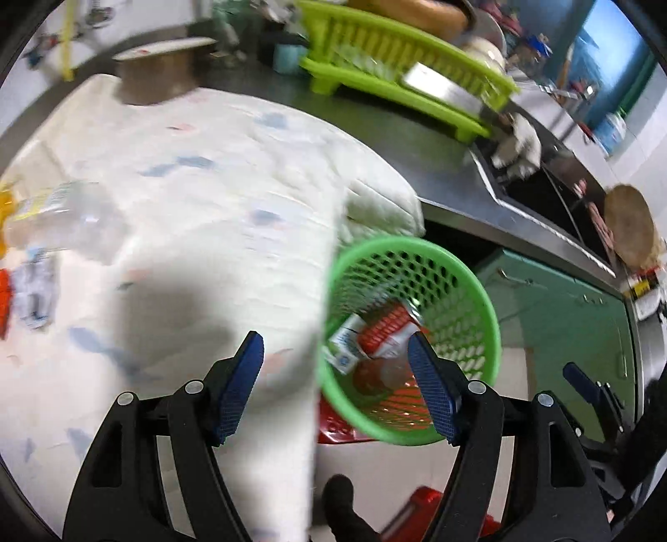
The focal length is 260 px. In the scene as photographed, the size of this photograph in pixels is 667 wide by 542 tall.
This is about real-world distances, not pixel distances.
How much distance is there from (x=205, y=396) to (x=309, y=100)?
1.454ft

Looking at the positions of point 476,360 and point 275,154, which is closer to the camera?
point 275,154

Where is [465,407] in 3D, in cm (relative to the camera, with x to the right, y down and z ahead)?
(4.2, 4.4, 6.6)

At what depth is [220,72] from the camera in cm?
37.4

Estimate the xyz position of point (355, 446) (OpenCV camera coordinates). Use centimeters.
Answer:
(7.4, 66.2, 79.3)

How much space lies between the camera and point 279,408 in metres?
0.154

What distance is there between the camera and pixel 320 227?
23.4cm

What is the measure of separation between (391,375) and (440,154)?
377 mm

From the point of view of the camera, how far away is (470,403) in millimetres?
66

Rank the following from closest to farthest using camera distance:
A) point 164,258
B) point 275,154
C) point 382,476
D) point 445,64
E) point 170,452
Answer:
1. point 170,452
2. point 164,258
3. point 275,154
4. point 445,64
5. point 382,476

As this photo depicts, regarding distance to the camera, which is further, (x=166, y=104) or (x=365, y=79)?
(x=365, y=79)

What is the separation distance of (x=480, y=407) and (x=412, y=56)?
0.462 metres

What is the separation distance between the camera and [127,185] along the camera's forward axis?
7.80 inches

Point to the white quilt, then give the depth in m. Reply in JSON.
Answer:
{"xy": [216, 200], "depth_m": 0.216}

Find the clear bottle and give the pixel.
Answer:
(53,221)

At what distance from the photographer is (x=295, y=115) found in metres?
0.314

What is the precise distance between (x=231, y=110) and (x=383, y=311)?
395mm

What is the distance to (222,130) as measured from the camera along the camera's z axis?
0.872 ft

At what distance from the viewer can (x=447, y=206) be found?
31.7 cm
